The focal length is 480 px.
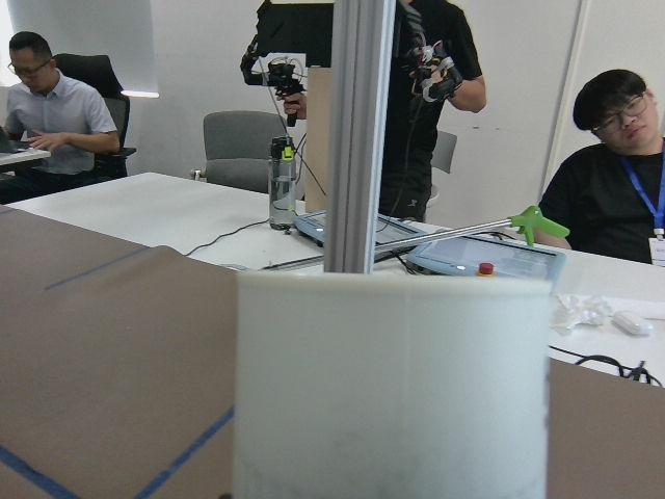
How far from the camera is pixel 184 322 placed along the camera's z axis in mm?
626

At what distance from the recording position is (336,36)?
53.9 cm

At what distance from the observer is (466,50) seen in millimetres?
1481

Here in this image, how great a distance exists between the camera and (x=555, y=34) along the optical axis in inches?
83.08

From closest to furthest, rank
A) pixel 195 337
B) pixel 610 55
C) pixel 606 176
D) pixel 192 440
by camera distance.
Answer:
pixel 192 440 < pixel 195 337 < pixel 606 176 < pixel 610 55

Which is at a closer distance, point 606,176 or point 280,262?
point 280,262

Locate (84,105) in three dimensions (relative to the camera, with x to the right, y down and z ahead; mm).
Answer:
(-1202, -687, 2315)

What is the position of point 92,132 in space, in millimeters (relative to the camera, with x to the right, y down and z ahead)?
(-1170, -560, 2333)

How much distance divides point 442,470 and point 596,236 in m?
1.48

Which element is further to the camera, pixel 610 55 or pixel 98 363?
pixel 610 55

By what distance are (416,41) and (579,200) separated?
70.2cm

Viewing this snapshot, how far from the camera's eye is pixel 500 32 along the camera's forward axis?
7.228 feet

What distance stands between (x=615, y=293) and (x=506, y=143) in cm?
152.3

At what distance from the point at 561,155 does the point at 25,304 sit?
221.7cm

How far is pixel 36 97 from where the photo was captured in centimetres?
226.6

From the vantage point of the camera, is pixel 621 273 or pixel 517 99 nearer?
pixel 621 273

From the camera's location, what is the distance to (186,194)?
5.045 feet

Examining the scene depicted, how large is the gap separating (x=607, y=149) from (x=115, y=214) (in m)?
1.44

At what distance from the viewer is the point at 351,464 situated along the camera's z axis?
10.1 centimetres

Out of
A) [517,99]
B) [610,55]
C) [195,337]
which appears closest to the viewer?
[195,337]

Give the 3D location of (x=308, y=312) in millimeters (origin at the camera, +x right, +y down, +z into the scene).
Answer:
(-6, 14, 104)

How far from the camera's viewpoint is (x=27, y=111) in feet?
7.48

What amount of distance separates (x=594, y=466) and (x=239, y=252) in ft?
2.76
